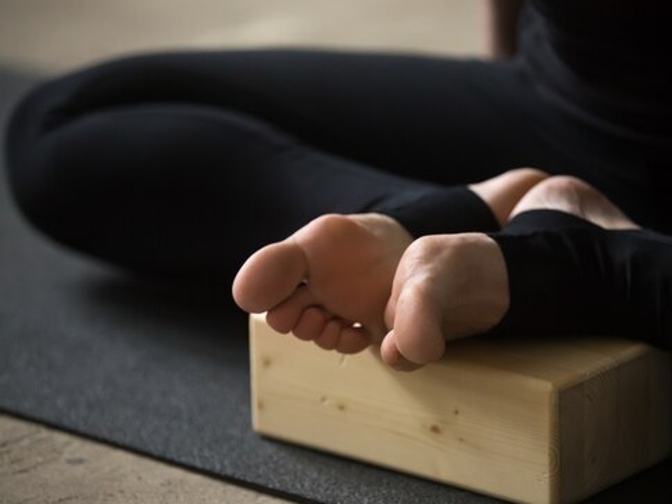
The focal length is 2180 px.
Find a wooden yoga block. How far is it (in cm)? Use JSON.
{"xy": [475, 411], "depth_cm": 123.8}
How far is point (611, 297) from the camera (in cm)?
125.0
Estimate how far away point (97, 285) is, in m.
1.639
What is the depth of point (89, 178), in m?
1.511
